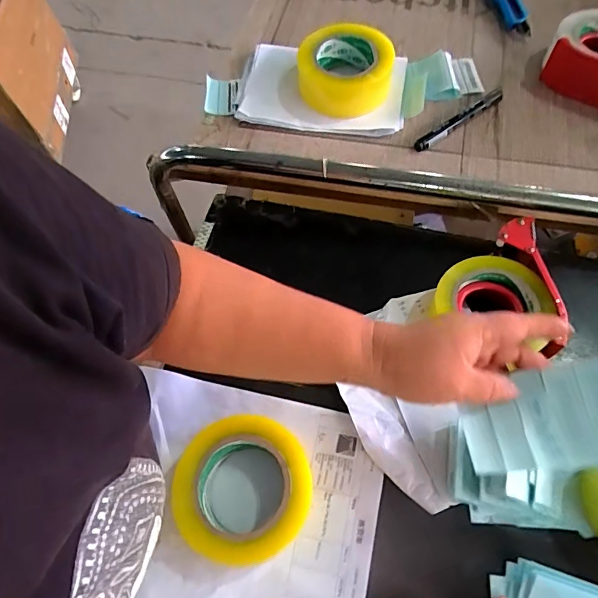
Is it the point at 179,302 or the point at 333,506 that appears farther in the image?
the point at 333,506

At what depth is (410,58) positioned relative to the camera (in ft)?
2.161

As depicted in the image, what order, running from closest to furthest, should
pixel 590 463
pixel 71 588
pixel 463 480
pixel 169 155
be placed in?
1. pixel 71 588
2. pixel 590 463
3. pixel 463 480
4. pixel 169 155

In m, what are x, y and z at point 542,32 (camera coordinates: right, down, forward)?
(0.354, -0.386, 0.648)

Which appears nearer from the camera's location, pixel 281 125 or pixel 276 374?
pixel 276 374

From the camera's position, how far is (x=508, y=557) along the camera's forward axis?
38.5cm

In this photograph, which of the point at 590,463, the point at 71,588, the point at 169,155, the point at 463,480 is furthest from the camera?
the point at 169,155

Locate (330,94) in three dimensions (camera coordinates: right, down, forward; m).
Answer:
(0.041, -0.266, 0.579)

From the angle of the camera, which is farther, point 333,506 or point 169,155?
point 169,155

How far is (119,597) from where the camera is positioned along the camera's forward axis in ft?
0.793

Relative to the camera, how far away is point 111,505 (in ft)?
0.738

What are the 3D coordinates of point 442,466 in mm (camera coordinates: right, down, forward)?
(135, 158, 421)

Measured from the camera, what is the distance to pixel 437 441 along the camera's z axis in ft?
1.431

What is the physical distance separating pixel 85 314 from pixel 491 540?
0.391 m

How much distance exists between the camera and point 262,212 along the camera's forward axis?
0.580 metres

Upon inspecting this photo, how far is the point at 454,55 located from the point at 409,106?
119 mm

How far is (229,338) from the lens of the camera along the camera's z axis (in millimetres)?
336

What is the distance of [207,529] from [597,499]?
1.103 ft

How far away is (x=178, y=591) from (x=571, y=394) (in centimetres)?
36.1

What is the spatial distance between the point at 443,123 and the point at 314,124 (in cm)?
16.8

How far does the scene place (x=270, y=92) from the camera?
0.618m

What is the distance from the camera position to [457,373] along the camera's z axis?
310 mm

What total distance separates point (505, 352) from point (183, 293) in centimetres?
24.7
